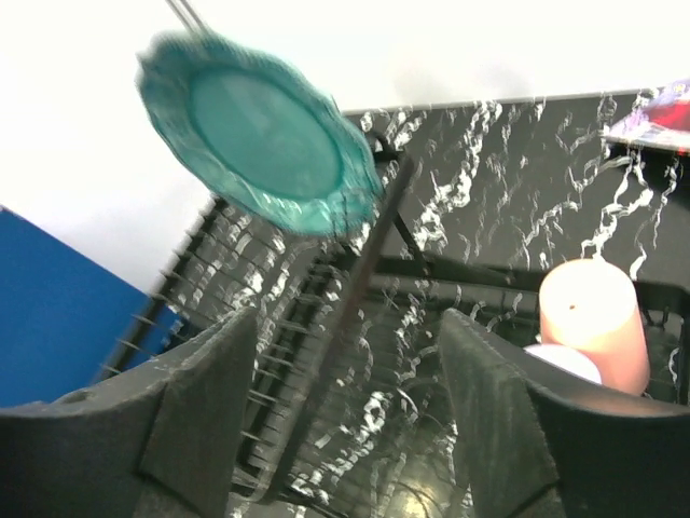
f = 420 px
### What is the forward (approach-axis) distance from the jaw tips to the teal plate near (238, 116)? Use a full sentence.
In the pointing direction, the distance still to close between the jaws and the teal plate is 216 millimetres.

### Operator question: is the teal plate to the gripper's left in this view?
yes

